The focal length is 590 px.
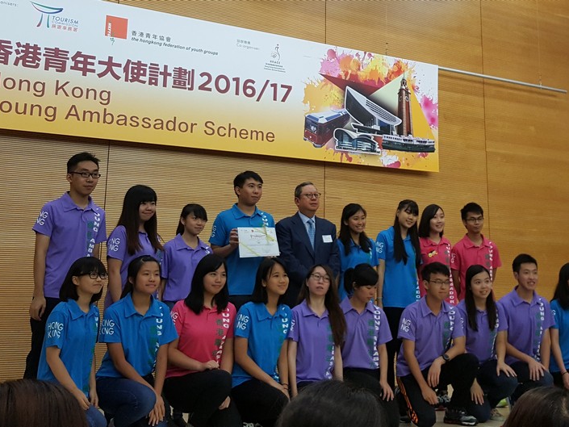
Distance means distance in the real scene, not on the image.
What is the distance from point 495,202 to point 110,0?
4.16m

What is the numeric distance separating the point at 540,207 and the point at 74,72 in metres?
4.82

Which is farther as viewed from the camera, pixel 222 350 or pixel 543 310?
pixel 543 310

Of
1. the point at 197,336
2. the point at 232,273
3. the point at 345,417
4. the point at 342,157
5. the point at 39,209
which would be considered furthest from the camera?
the point at 342,157

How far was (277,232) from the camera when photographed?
3.86 meters

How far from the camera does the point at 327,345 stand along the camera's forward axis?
10.9ft

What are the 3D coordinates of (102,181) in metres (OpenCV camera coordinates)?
(-1.43, -0.25, 4.62)

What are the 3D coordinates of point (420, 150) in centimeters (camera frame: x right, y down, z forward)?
(133, -61, 571)

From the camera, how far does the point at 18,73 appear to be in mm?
4212

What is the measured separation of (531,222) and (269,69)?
3.27 meters

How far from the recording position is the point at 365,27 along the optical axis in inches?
226

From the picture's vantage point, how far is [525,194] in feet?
20.5

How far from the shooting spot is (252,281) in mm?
3691

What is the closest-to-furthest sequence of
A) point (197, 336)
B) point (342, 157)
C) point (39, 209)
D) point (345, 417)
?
point (345, 417)
point (197, 336)
point (39, 209)
point (342, 157)

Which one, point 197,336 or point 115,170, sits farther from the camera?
point 115,170

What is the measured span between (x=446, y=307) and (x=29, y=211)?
3.05m

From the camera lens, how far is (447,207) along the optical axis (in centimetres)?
588

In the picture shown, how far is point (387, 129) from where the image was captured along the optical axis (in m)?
5.55

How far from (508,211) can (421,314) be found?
9.72ft

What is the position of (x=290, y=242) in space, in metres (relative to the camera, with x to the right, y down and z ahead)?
(0.04, 0.19, 3.82)

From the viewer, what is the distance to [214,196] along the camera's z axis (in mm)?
4974

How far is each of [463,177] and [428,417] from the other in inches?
126
